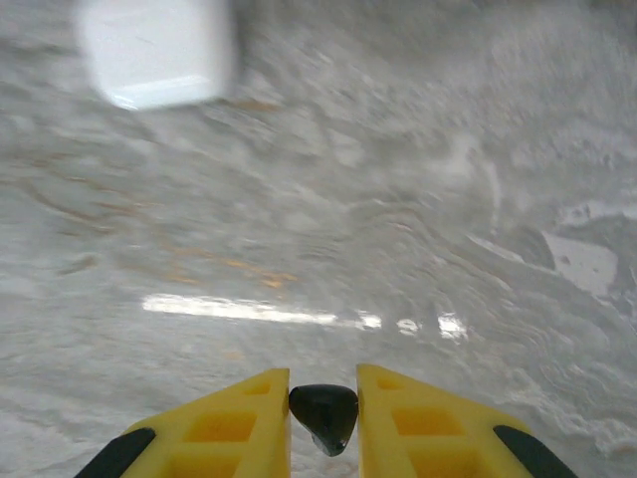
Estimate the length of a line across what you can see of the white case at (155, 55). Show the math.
Physical span ≈ 6.2 cm
Edge pixels: (83, 55), (242, 55)
Span in the image = 242 - 83 = 159 px
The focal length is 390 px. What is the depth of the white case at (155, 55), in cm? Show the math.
Depth = focal length · physical span / span in the image = 390 · 6.2 / 159 = 15.2 cm
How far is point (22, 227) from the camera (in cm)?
19.7
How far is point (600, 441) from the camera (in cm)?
18.5
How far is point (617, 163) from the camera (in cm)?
15.0
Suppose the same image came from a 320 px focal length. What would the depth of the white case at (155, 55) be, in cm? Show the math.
Depth = focal length · physical span / span in the image = 320 · 6.2 / 159 = 12.5 cm
